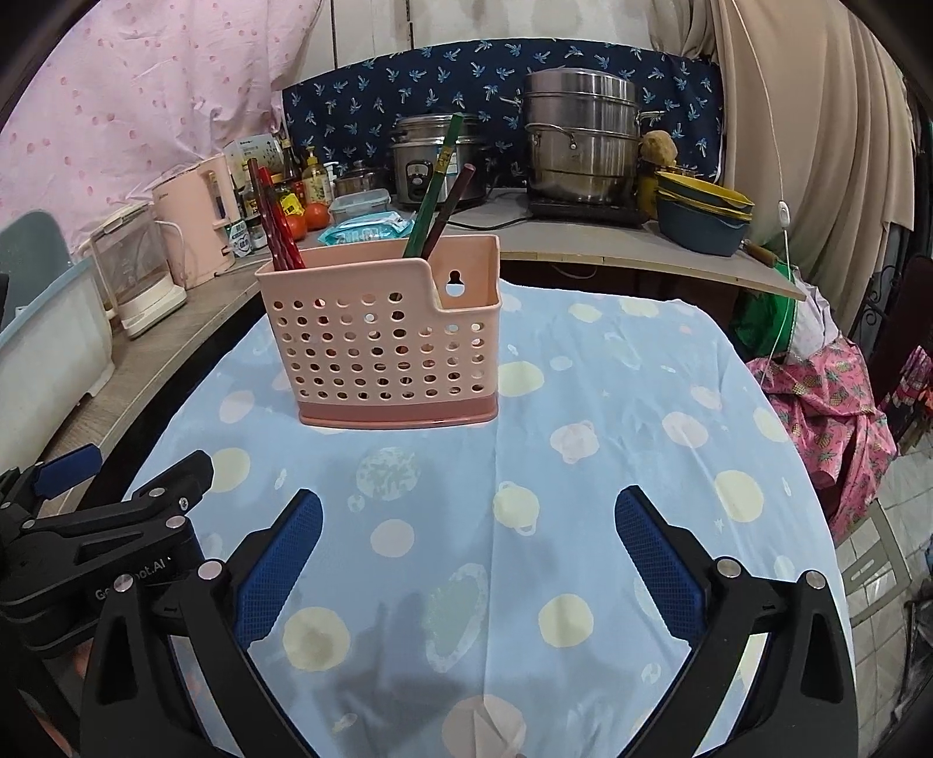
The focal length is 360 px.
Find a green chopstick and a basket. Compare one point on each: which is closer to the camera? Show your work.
Green chopstick: at (458, 119), depth ≈ 16.0 cm
Basket: at (386, 340), depth ≈ 25.8 cm
Depths: 16.0 < 25.8
Answer: green chopstick
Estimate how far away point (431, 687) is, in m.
0.154
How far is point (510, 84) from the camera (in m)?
0.775
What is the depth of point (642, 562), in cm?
8.0
